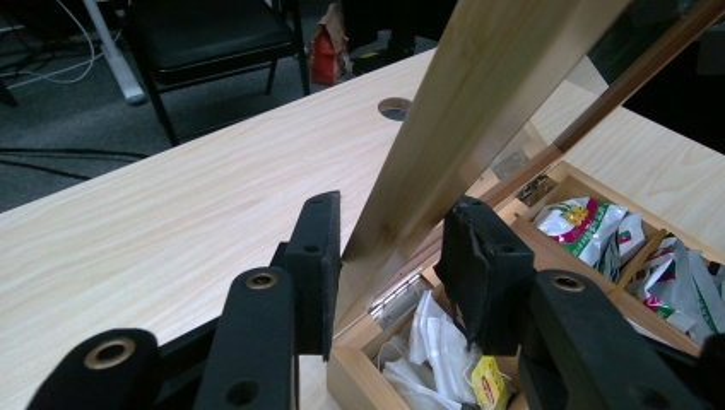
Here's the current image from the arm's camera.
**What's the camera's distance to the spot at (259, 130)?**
40.5 cm

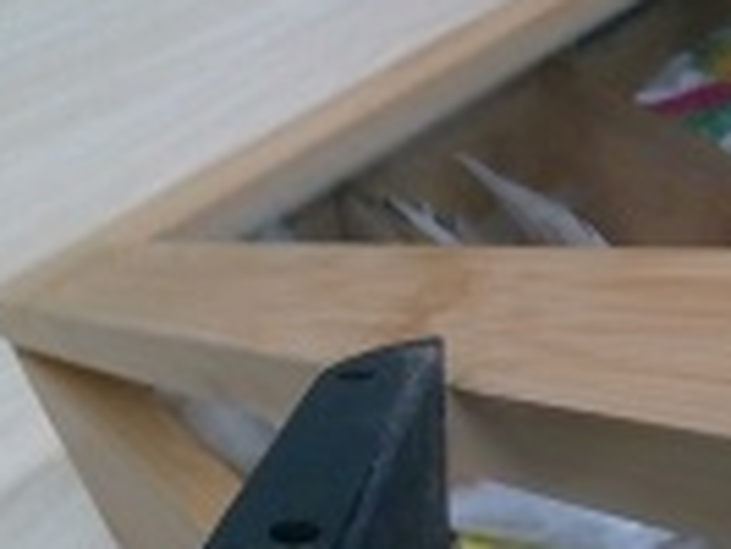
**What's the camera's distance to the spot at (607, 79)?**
31.6 cm

